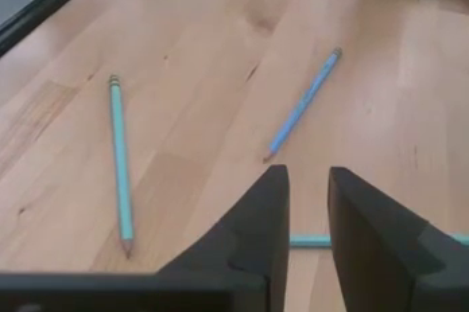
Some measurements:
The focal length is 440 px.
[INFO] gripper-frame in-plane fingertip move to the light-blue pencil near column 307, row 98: right: 2.8 cm; down: 6.7 cm
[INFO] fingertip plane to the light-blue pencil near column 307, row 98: 29.7 cm
